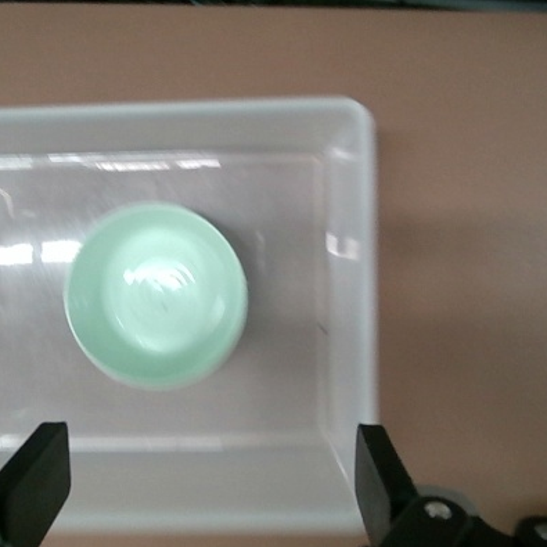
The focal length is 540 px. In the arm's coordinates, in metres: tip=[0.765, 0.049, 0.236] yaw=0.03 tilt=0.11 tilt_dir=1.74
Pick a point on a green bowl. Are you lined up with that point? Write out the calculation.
Green bowl: at (155, 287)
Spot straight below the gripper: (237, 347)
Offset right in the picture ~ -0.059 m
Offset up in the picture ~ 0.046 m
Picture right, in the arm's axes = (cos(yaw), sin(yaw)) = (cos(0.03), sin(0.03)) = (1.000, 0.030)
Picture up, in the arm's axes = (-sin(yaw), cos(yaw)) = (-0.030, 1.000)
Move = offset right * picture right + offset up * picture up = -0.059 * (1.000, 0.030) + 0.046 * (-0.030, 1.000) = (-0.060, 0.044) m
Target = tip + move = (0.765, 0.049) + (-0.060, 0.044) = (0.705, 0.093) m
Length of the move = sqrt((-0.060)**2 + 0.044**2) = 0.074 m
Lined up (within 0.02 m)? 0.074 >= 0.02, so no
